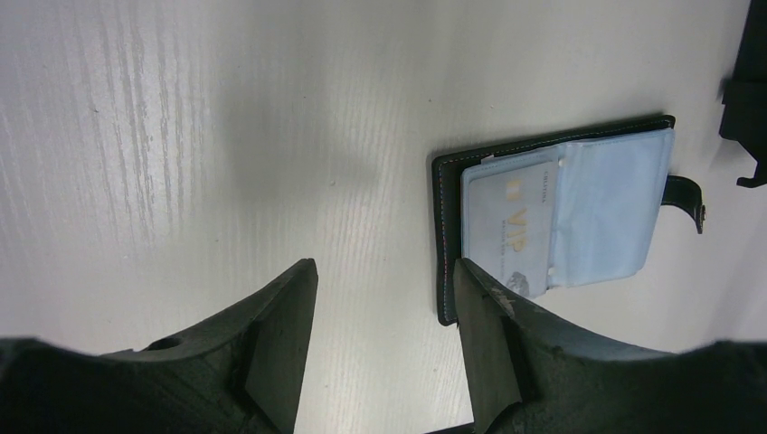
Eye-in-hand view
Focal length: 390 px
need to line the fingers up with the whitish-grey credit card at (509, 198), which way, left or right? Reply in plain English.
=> The side of the gripper that the whitish-grey credit card at (509, 198) is on is the right.
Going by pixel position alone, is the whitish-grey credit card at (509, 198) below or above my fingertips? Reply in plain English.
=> The whitish-grey credit card at (509, 198) appears above the fingertips in the picture.
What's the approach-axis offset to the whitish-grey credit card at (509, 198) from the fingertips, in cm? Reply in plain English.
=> Along the tool axis, the whitish-grey credit card at (509, 198) sits beyond the tool tip by 5.8 centimeters.
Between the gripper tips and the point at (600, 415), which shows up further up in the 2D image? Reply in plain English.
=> The gripper tips are further up in the 2D image.
